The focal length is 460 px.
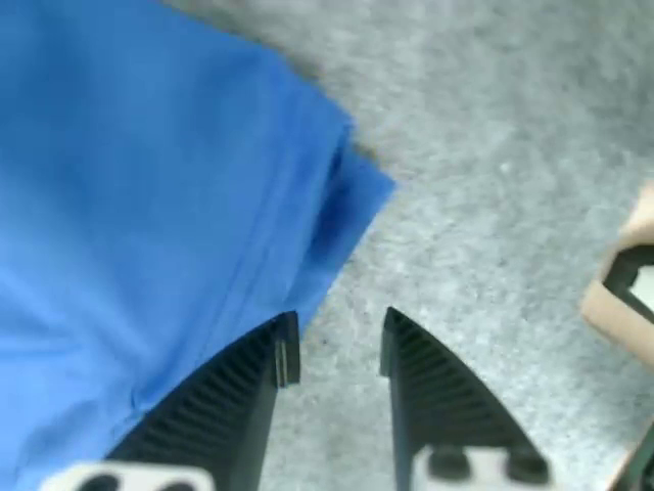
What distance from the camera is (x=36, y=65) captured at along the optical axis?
115 mm

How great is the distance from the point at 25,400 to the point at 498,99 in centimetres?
18.5

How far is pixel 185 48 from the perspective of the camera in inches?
4.52

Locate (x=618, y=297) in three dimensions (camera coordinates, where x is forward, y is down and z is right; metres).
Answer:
(0.160, 0.018, 0.101)

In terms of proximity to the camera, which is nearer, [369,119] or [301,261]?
[369,119]

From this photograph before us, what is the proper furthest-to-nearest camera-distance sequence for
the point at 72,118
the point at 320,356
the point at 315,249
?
the point at 320,356 > the point at 315,249 > the point at 72,118

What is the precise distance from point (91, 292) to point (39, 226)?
25 millimetres

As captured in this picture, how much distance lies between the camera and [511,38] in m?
0.12

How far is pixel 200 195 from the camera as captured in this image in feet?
0.44

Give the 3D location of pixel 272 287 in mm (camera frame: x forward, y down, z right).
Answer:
(149, 14, -17)

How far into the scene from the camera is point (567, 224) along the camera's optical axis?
0.14 m

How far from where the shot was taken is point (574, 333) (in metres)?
0.17

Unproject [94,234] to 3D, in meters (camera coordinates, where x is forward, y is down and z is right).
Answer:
(0.137, -0.003, -0.068)

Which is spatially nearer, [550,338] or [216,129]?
[216,129]

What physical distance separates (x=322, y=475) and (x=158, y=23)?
177mm

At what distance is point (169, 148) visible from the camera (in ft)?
0.41

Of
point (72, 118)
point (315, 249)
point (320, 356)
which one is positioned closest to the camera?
point (72, 118)

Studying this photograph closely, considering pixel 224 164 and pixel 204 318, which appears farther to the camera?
pixel 204 318

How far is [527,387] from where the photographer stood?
0.586 ft

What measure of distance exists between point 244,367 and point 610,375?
149 millimetres

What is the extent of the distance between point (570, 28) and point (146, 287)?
0.459 feet

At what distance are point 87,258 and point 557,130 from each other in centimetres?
14.1

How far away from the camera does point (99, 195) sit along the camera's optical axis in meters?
0.13
